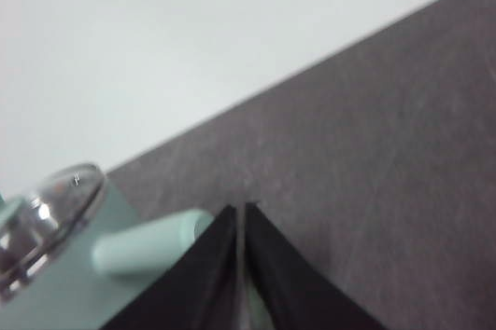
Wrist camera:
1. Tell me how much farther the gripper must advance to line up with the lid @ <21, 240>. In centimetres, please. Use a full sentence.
The approach-axis offset between the TCP and the lid @ <21, 240> is 13.3 centimetres.
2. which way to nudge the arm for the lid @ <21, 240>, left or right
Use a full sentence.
Relative to my fingers, the lid @ <21, 240> is on my left.
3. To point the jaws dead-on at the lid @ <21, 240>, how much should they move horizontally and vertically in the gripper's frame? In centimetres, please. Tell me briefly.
Go 14.7 centimetres to the left and 10.8 centimetres down.
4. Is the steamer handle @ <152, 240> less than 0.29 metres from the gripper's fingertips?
Yes
